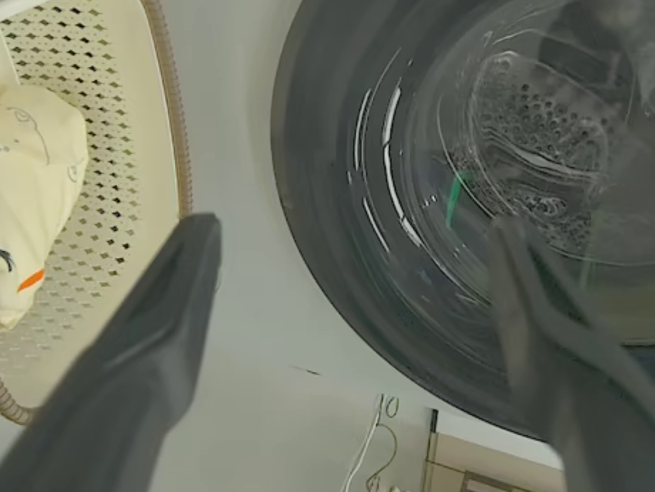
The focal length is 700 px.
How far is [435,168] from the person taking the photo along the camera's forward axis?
54.3 centimetres

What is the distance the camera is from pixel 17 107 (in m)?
0.474

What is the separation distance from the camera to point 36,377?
0.488 metres

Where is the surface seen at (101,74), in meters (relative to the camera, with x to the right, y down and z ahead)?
(-0.163, -0.121, 0.490)

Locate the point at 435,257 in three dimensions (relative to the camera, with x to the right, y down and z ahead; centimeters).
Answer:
(8.3, 0.8, 56.1)

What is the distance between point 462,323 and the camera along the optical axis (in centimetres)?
56.3

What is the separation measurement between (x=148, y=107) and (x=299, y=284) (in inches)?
8.11

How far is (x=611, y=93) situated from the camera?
18.40 inches

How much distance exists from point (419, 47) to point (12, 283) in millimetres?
300

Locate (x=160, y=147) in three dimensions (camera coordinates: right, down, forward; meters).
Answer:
(-0.127, -0.074, 0.525)

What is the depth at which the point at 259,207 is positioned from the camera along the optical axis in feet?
1.903

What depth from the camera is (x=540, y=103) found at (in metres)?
0.493

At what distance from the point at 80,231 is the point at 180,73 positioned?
0.150 metres

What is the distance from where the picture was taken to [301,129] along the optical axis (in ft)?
1.578

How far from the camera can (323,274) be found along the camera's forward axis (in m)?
0.556

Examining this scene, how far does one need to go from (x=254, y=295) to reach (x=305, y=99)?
0.239 metres
